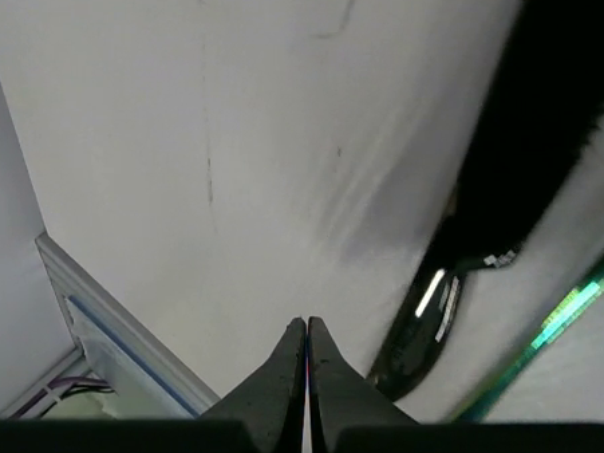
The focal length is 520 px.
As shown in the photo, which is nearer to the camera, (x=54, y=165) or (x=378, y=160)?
(x=378, y=160)

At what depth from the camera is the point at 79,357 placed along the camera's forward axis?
0.632 m

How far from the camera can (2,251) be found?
0.385 meters

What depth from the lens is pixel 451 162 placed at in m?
0.110

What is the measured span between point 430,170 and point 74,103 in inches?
6.16

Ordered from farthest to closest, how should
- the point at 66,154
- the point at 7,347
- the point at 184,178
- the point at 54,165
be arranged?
1. the point at 7,347
2. the point at 54,165
3. the point at 66,154
4. the point at 184,178

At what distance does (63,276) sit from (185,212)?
26.3 centimetres

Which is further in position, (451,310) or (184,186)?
(184,186)

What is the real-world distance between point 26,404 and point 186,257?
0.476 metres

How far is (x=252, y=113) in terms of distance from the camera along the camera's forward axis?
5.66 inches

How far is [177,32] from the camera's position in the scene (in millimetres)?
143

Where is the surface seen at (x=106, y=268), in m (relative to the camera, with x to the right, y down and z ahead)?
(-0.124, 0.027, 0.331)

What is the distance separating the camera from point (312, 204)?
0.497 ft

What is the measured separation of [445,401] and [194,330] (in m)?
0.167

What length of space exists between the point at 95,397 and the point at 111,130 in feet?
1.900

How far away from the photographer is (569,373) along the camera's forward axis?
0.409ft

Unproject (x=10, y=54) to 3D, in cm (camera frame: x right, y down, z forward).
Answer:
(-12.0, -7.1, 22.1)

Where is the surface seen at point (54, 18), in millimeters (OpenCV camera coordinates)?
(-83, -69, 180)

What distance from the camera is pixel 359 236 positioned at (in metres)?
0.146

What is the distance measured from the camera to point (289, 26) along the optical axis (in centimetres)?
11.7

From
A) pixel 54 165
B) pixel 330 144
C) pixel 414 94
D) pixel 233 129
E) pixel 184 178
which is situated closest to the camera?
pixel 414 94

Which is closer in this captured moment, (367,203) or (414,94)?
(414,94)

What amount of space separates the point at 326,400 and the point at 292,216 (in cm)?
8.3
